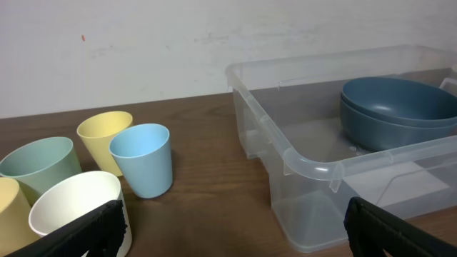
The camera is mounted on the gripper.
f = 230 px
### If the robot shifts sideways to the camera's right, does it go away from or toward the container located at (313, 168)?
toward

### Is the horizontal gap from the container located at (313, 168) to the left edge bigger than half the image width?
yes

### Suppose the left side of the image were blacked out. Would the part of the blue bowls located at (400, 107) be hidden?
no

